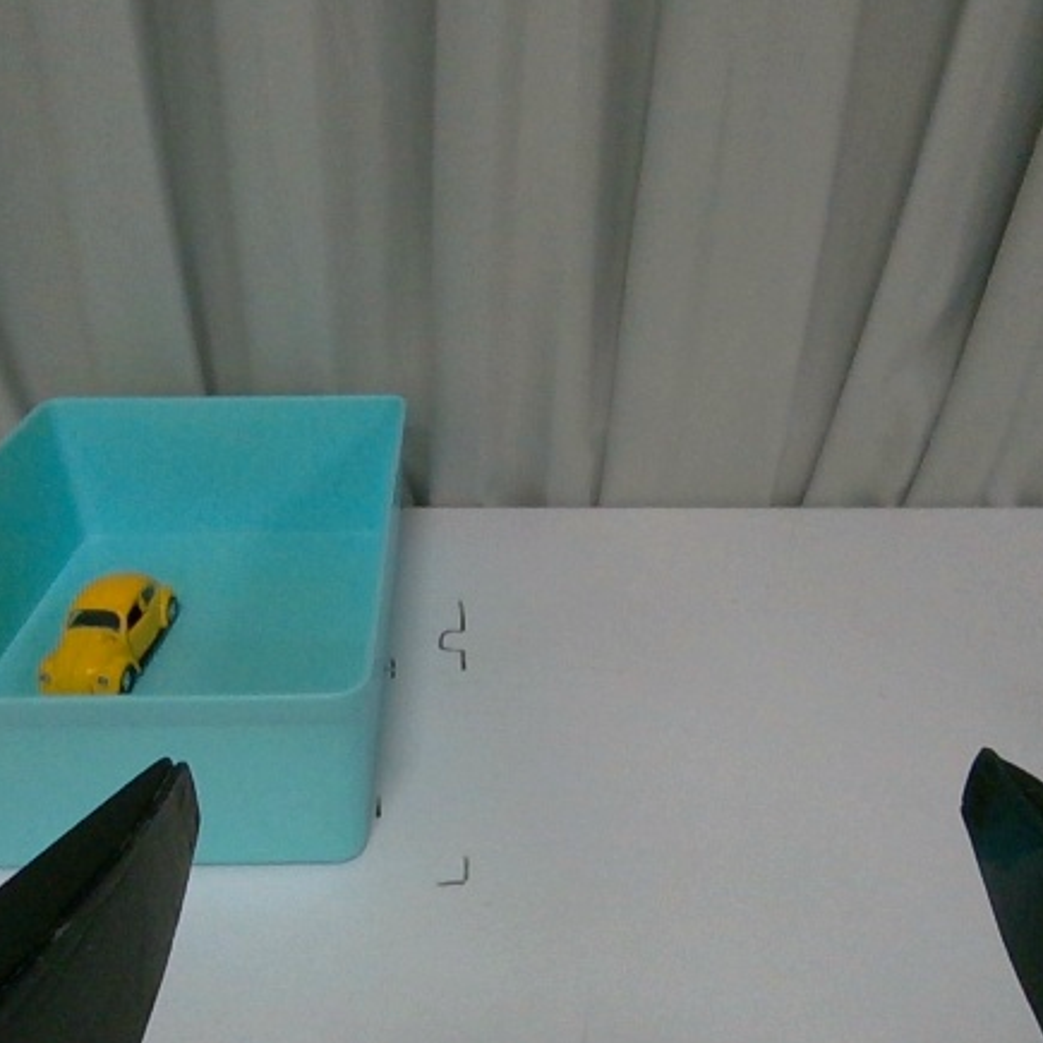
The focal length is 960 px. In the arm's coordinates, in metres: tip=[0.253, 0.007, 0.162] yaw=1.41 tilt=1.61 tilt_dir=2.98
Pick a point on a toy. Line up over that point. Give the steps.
Toy: pixel (125, 612)
Where the gripper would land: below the image
Gap right in the image ≈ -0.186 m
Gap up in the image ≈ 0.350 m
Image right, in the arm's axes = (cos(yaw), sin(yaw)) = (cos(1.41), sin(1.41)) = (0.160, 0.987)
Image up, in the arm's axes = (-sin(yaw), cos(yaw)) = (-0.987, 0.160)
Move = gap right × image right + gap up × image up = -0.186 × (0.160, 0.987) + 0.350 × (-0.987, 0.160) = (-0.375, -0.128) m
Goal = tip + move = (0.253, 0.007) + (-0.375, -0.128) = (-0.122, -0.121) m
Length of the move = √((-0.375)² + (-0.128)²) = 0.396 m
Lined up already (within 0.02 m)? 0.396 ≥ 0.02, so no
